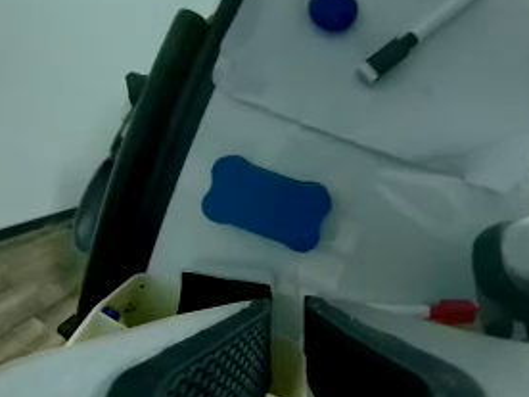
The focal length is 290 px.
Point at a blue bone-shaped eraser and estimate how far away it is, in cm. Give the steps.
Location: (267, 204)
Edge pixels: (210, 183), (323, 223)
Span in pixels = sqrt((323 - 210)^2 + (223 - 183)^2) = 120 px
True span ≈ 6.8 cm
Distance = focal length * true span / span in pixels = 290 * 6.8 / 120 = 16.4 cm
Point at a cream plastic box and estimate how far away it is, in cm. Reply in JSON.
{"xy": [112, 311], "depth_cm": 13.9}
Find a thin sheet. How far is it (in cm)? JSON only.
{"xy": [428, 127], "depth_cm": 16.2}
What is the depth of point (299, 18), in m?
0.164
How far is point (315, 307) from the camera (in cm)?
9.7
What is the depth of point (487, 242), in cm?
7.8
